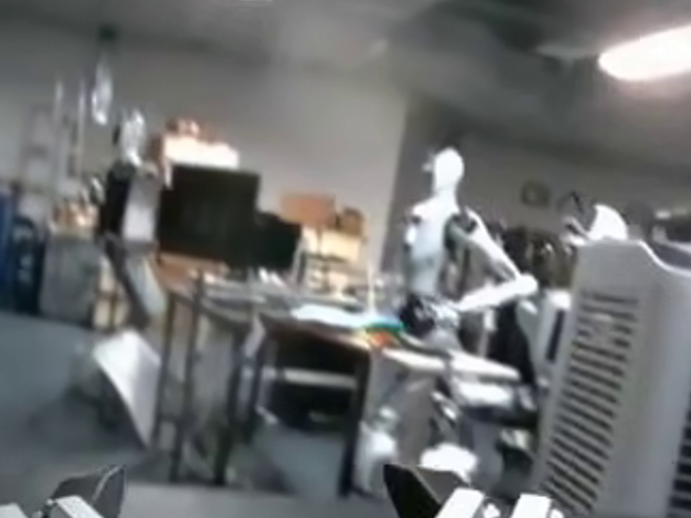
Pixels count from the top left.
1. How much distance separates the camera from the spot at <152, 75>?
Somewhere near 759.3 centimeters.
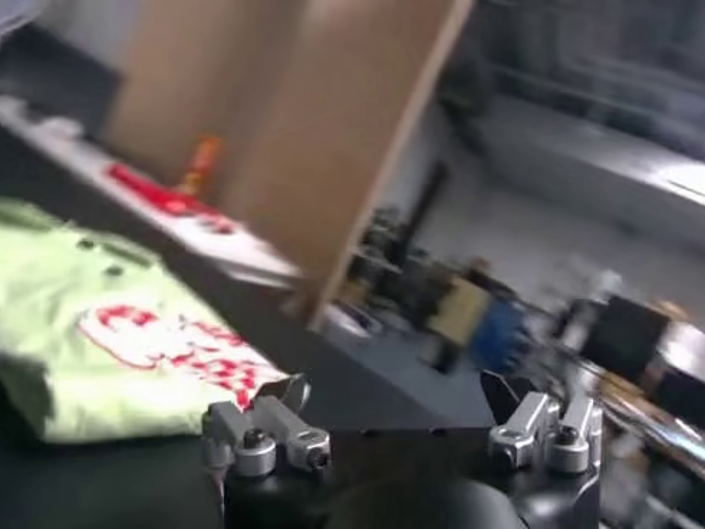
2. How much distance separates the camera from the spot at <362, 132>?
Somewhere near 137.9 centimeters.
